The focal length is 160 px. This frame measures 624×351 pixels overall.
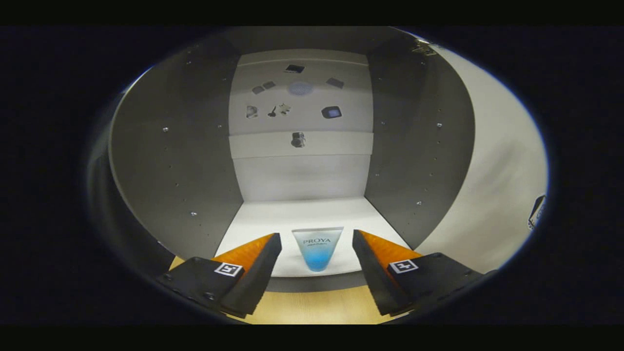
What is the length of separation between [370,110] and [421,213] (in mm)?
339

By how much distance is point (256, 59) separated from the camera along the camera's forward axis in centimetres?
35.5

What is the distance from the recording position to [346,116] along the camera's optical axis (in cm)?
44.1

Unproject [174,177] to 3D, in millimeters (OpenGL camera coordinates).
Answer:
(-209, -8, -181)

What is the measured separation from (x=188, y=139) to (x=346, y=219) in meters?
0.42

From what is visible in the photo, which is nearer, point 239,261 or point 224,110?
point 239,261

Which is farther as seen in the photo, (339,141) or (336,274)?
(339,141)

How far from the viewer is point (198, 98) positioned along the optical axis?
232 mm

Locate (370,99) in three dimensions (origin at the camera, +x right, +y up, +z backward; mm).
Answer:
(201, 227, -420)

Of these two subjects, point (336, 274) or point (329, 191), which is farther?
point (329, 191)

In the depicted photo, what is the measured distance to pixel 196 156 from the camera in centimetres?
25.3

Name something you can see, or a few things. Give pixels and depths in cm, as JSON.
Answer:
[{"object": "open cabinet", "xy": [195, 161], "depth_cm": 24.7}]

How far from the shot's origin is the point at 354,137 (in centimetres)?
46.3

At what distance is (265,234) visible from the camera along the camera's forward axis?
1.173ft

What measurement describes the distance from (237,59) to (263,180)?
0.40 metres

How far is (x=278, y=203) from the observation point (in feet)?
1.65

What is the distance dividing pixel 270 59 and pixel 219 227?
0.47 m

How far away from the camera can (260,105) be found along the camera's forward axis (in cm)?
40.6
